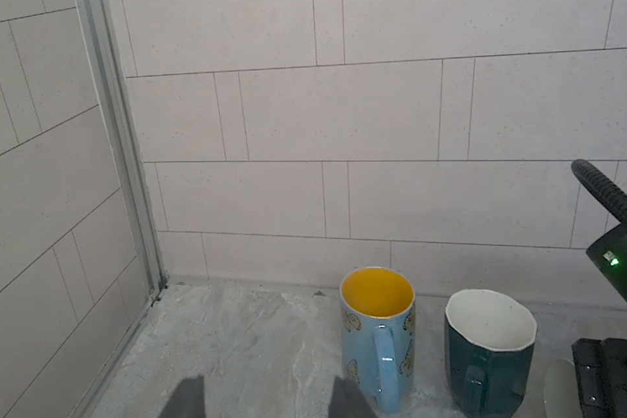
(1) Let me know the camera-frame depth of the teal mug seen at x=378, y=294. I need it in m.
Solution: 0.532
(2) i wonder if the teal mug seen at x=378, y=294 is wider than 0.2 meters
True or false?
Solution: false
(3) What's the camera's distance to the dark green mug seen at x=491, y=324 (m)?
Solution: 0.476
